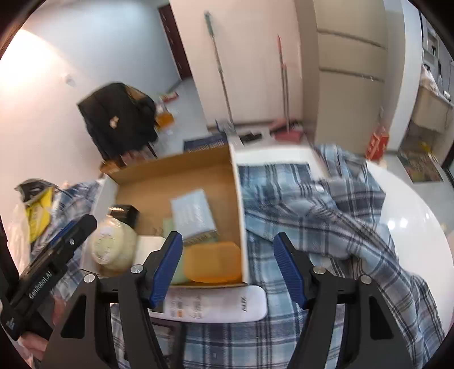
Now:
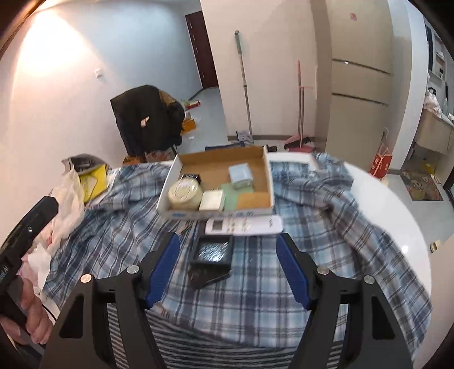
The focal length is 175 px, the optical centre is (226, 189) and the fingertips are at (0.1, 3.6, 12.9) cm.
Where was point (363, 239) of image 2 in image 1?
[397, 309]
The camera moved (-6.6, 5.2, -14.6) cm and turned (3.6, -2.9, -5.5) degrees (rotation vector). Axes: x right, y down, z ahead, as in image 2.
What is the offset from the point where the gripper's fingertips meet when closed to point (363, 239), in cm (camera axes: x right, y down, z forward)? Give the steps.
Same point in image 1: (397, 309)
Lens distortion: too large to triangulate
Depth ≈ 22.7 cm
Right of the camera ≈ 23.9 cm
Down from the camera ≈ 8.8 cm
Offset = (right, down, depth) - fingertips = (23.9, 8.8, 22.7) - (0.1, 3.6, 12.9) = (23.8, 5.2, 9.8) cm
Would the fingertips close on that exact spot? no
